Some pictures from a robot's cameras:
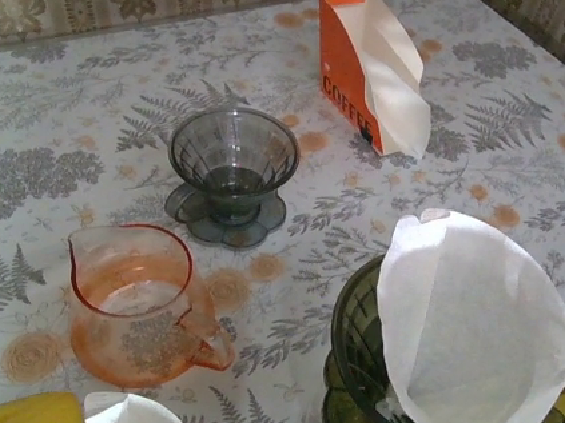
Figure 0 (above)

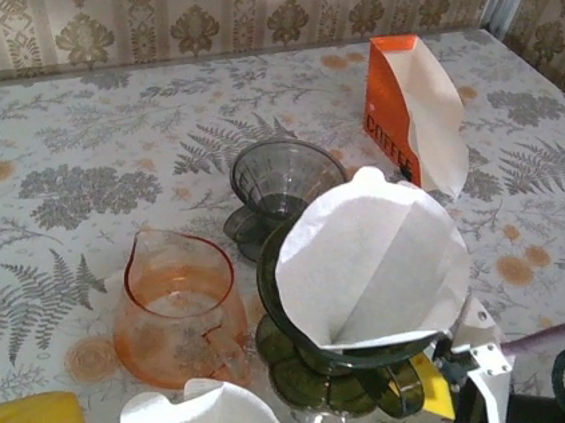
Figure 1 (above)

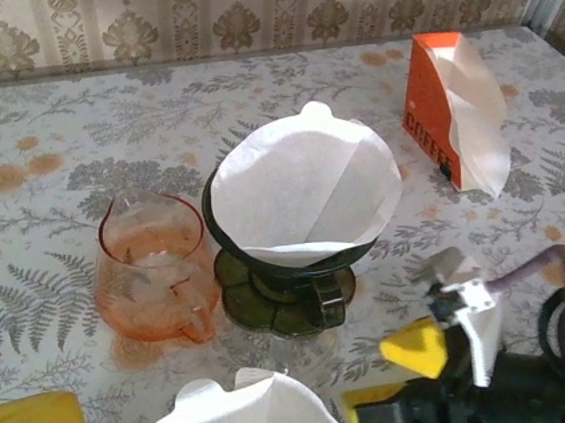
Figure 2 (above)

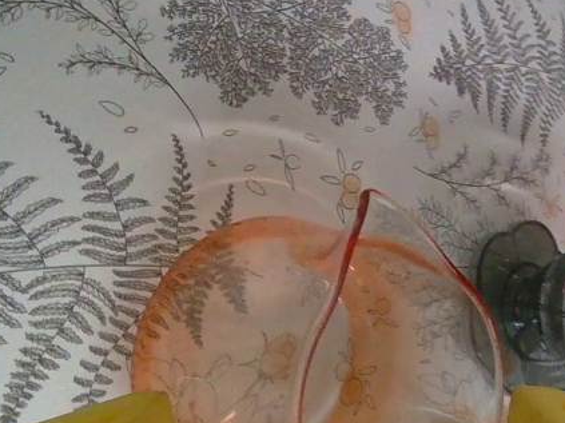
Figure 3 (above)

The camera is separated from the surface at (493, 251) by 27 cm.
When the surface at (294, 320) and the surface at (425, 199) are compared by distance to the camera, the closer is the surface at (294, 320).
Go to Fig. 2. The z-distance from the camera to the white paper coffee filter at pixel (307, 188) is 32 cm.
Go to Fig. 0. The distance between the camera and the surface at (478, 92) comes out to 66 cm.
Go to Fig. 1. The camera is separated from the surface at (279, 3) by 76 cm.
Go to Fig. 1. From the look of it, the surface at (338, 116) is 67 cm from the camera.
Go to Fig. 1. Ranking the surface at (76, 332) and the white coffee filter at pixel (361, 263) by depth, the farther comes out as the surface at (76, 332).
